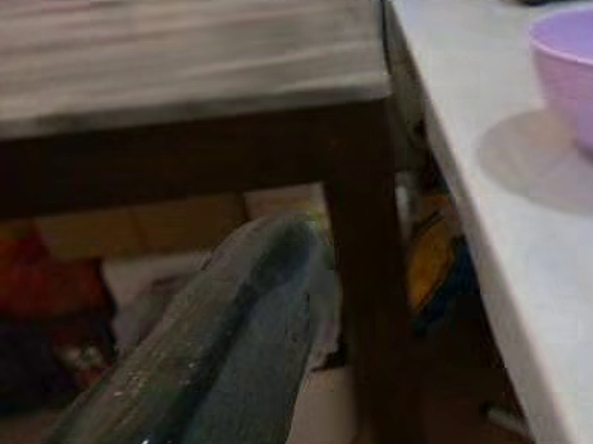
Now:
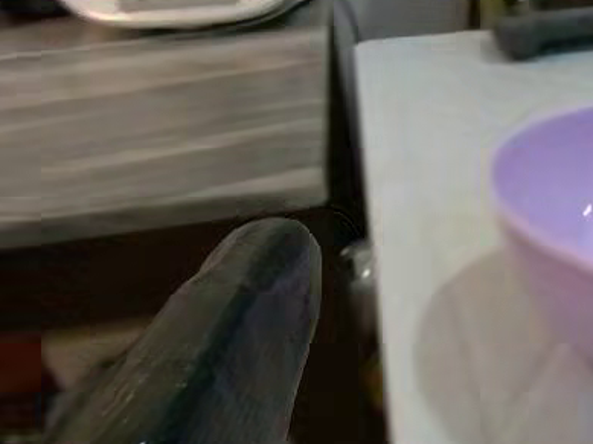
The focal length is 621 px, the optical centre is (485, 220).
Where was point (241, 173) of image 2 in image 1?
[325, 71]
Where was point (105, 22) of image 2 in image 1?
out of view
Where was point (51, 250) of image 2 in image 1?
[188, 123]
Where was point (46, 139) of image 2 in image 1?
[161, 53]
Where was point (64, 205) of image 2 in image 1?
[198, 89]
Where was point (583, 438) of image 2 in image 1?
[584, 190]
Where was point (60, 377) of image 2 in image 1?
[117, 296]
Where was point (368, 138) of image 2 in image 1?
[417, 52]
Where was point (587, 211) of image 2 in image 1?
out of view
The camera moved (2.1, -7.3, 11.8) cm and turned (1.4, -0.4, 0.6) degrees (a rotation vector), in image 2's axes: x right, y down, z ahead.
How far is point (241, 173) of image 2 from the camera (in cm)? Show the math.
Match in image 1: (325, 71)
Lens distortion: small
With the camera's turn undone = (325, 71) rotated by (-1.4, 0.4, -0.6) degrees = (329, 89)
Disparity in x = 329 - 241 = 88 px
Pixels from centre = 329 - 485 = -156 px
Depth = (focal length * move right - pixels from centre * move ahead) / disparity = (621 * 2.1 - (-156) * 11.8) / 88 = (1304.1 - (-1840.8)) / 88 = 3144.9 / 88 = 35.7 cm
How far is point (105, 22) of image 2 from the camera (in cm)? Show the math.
Match in image 1: out of view, so can't triangulate
Depth ~ 62.8 cm
